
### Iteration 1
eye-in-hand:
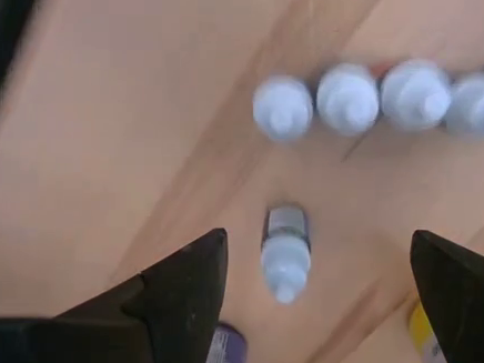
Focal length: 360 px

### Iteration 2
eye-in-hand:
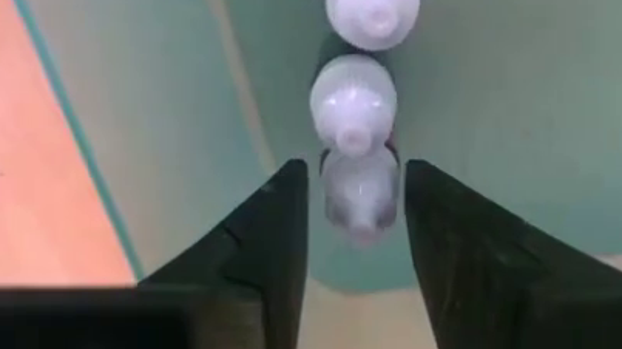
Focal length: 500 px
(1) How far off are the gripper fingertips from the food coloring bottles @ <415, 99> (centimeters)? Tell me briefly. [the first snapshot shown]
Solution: About 5.2 cm from the food coloring bottles @ <415, 99>.
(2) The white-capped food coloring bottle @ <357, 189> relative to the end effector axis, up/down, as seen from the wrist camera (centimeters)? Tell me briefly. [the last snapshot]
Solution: Estimate: 0.4 cm up.
